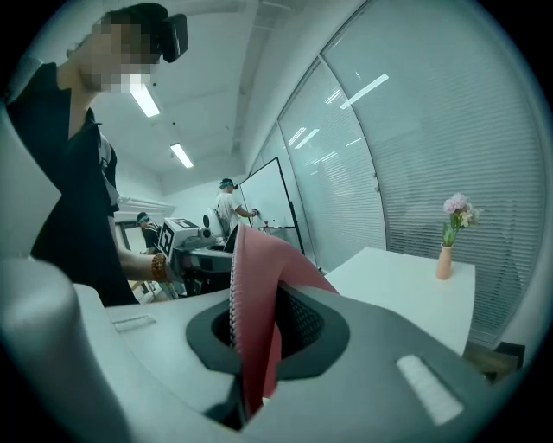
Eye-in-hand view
Q1. how far away is the whiteboard at (x=268, y=203) from pixel (x=252, y=161)
Tell me briefly.
A1. About 204 centimetres, straight-line.

Q2. Which is closer: pixel (x=321, y=224), the whiteboard at (x=268, y=203)? Tell me briefly.
A2. Pixel (x=321, y=224), by the look of it.

Q3. I need the actual distance from pixel (x=202, y=254) to pixel (x=374, y=150), not the on-screen one. Tell me briefly.
A3. Looks like 113 centimetres.

Q4. How far away does pixel (x=252, y=161) sit from the point where this was shot? Tell me briefly.
A4. Roughly 341 centimetres.

Q5. Let me know the depth of pixel (x=202, y=254). Tell me briefly.
A5. It's roughly 19 centimetres from the lens.

